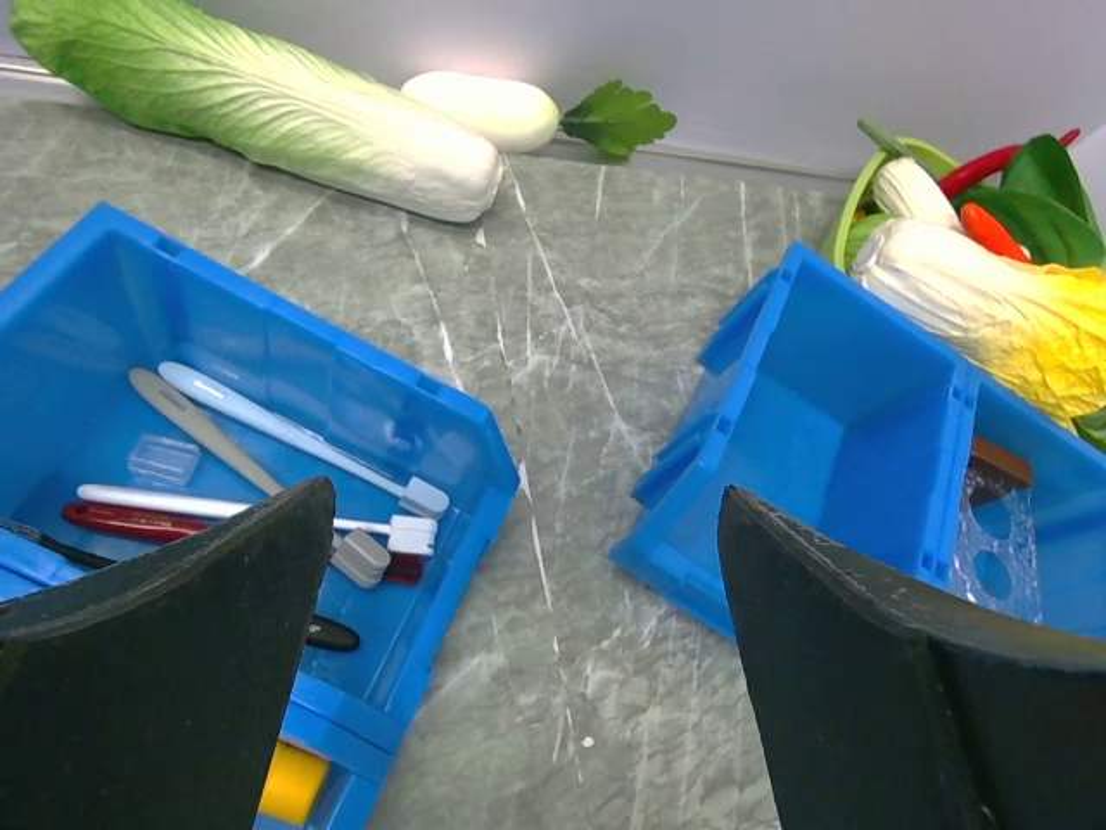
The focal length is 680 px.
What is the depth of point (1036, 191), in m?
0.58
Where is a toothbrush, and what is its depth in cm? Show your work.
Pixel: (420, 497)
Opposite edges: (160, 372), (445, 510)
Size in the image = √((445 - 160)² + (510 - 372)²) = 317 px
Physical size ≈ 18.1 cm
Distance = focal length · physical size / size in the image = 680 · 18.1 / 317 = 38.8 cm
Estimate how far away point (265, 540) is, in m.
0.12
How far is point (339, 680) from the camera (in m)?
0.36
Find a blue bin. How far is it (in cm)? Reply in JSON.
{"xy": [116, 298], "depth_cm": 33.3}
